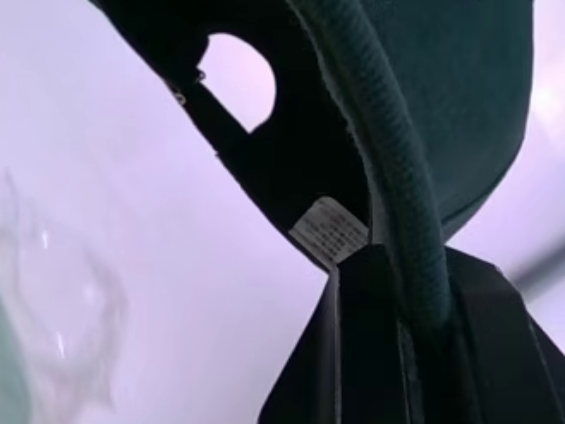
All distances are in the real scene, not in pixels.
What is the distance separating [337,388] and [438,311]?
1.6 cm

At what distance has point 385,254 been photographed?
8.6 centimetres

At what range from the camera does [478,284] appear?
79mm

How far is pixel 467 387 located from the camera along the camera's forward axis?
2.63 inches

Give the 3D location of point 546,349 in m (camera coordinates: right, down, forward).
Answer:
(0.028, 0.015, 0.070)

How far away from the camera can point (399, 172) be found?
0.238 feet

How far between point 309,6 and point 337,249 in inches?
3.20

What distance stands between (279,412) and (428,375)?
20mm

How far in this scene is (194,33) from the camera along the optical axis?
0.633 ft

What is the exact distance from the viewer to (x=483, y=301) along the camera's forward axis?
0.076 m

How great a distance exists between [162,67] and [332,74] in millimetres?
129

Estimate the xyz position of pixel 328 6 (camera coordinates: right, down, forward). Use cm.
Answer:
(0.5, -2.1, 6.9)

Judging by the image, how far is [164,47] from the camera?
190mm

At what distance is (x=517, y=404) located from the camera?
0.211 ft

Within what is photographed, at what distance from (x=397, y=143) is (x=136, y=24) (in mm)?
134

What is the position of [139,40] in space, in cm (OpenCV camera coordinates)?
(-3.9, -4.7, 18.7)

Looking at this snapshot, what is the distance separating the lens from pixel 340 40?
2.74 inches
